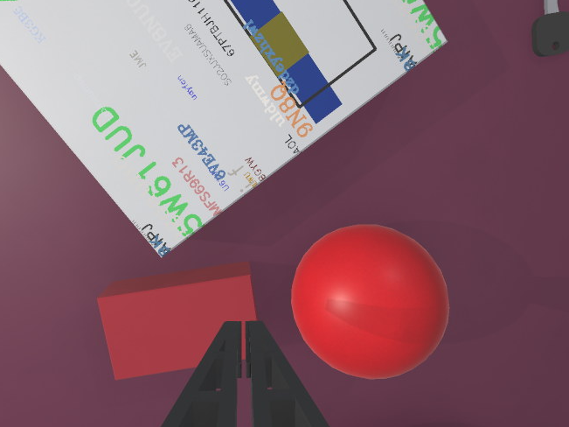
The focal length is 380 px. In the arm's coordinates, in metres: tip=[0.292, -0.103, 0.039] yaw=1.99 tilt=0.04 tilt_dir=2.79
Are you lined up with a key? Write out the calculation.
Key: pixel (551, 25)
Where the gripper would land: (238, 255)
Gap right in the picture ≈ 0.154 m
Gap up in the picture ≈ 0.114 m
Picture right, in the arm's axes = (cos(yaw), sin(yaw)) = (cos(1.99), sin(1.99)) = (-0.407, 0.913)
Picture up, in the arm's axes = (-sin(yaw), cos(yaw)) = (-0.913, -0.407)
Move = gap right × picture right + gap up × picture up = 0.154 × (-0.407, 0.913) + 0.114 × (-0.913, -0.407) = (-0.167, 0.094) m
Target = tip + move = (0.292, -0.103) + (-0.167, 0.094) = (0.125, -0.009) m
Distance to move = √((-0.167)² + 0.094²) = 0.192 m
Lined up (within 0.02 m)? 0.192 ≥ 0.02, so no
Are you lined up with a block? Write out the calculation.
Block: pixel (173, 317)
Where the gripper would land: (238, 255)
Gap right in the picture ≈ -0.031 m
Gap up in the picture ≈ -0.022 m
Picture right, in the arm's axes = (cos(yaw), sin(yaw)) = (cos(1.99), sin(1.99)) = (-0.407, 0.913)
Picture up, in the arm's axes = (-sin(yaw), cos(yaw)) = (-0.913, -0.407)
Move = gap right × picture right + gap up × picture up = -0.031 × (-0.407, 0.913) + (-0.022) × (-0.913, -0.407) = (0.033, -0.019) m
Target = tip + move = (0.292, -0.103) + (0.033, -0.019) = (0.325, -0.122) m
Distance to move = √(0.033² + (-0.019)²) = 0.038 m
Lined up (within 0.02 m)? 0.038 ≥ 0.02, so no
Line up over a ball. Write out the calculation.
Ball: pixel (370, 301)
Where the gripper would land: (238, 255)
Gap right in the picture ≈ 0.047 m
Gap up in the picture ≈ -0.001 m
Picture right, in the arm's axes = (cos(yaw), sin(yaw)) = (cos(1.99), sin(1.99)) = (-0.407, 0.913)
Picture up, in the arm's axes = (-sin(yaw), cos(yaw)) = (-0.913, -0.407)
Move = gap right × picture right + gap up × picture up = 0.047 × (-0.407, 0.913) + (-0.001) × (-0.913, -0.407) = (-0.018, 0.043) m
Target = tip + move = (0.292, -0.103) + (-0.018, 0.043) = (0.274, -0.060) m
Distance to move = √((-0.018)² + 0.043²) = 0.047 m
Lined up already (within 0.02 m)? 0.047 ≥ 0.02, so no
